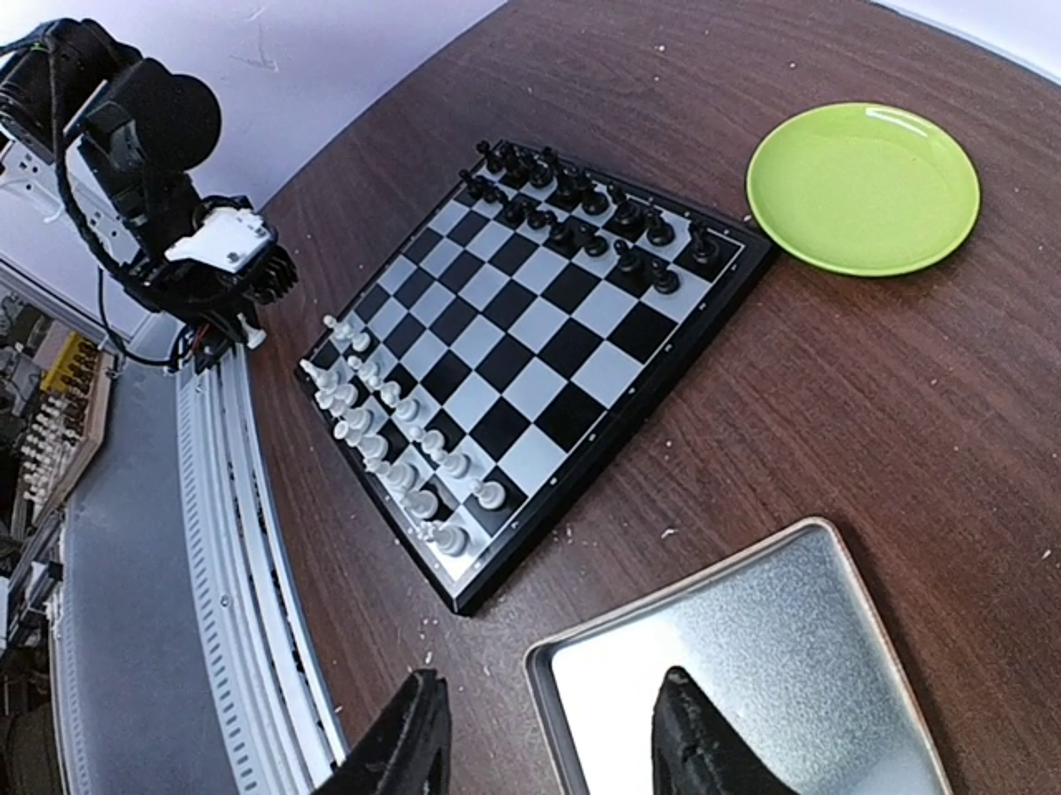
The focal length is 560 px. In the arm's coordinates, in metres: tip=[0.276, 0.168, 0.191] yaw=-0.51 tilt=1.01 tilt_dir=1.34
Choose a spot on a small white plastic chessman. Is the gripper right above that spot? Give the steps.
Small white plastic chessman: pixel (488, 492)
Spot straight below the gripper: (705, 684)
Gap right in the image ≈ -0.107 m
Gap up in the image ≈ 0.111 m
Image right, in the arm's axes = (cos(yaw), sin(yaw)) = (cos(-0.51), sin(-0.51)) = (0.873, -0.488)
Image up, in the arm's axes = (-sin(yaw), cos(yaw)) = (0.488, 0.873)
Move = gap right × image right + gap up × image up = -0.107 × (0.873, -0.488) + 0.111 × (0.488, 0.873) = (-0.039, 0.149) m
New position = tip + move = (0.276, 0.168) + (-0.039, 0.149) = (0.237, 0.317) m
Length of the move = √((-0.039)² + 0.149²) = 0.154 m
Lined up (within 0.02 m)? 0.154 ≥ 0.02, so no
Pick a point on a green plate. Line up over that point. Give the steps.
Green plate: pixel (864, 189)
Spot straight below the gripper: (705, 684)
Gap right in the image ≈ 0.152 m
Gap up in the image ≈ 0.259 m
Image right, in the arm's axes = (cos(yaw), sin(yaw)) = (cos(-0.51), sin(-0.51)) = (0.873, -0.488)
Image up, in the arm's axes = (-sin(yaw), cos(yaw)) = (0.488, 0.873)
Move = gap right × image right + gap up × image up = 0.152 × (0.873, -0.488) + 0.259 × (0.488, 0.873) = (0.259, 0.152) m
New position = tip + move = (0.276, 0.168) + (0.259, 0.152) = (0.535, 0.320) m
Length of the move = √(0.259² + 0.152²) = 0.300 m
Lined up before moving (within 0.02 m)? 0.300 ≥ 0.02, so no
